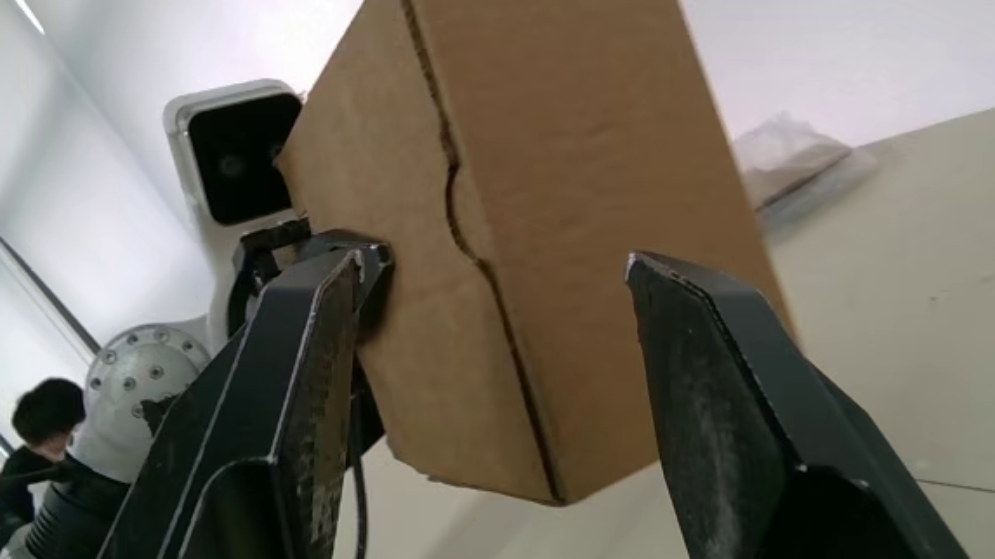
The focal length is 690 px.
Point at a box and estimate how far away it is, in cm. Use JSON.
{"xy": [507, 120], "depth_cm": 11.2}
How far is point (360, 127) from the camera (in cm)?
14.3
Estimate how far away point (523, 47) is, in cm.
11.6
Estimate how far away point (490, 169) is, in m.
0.109
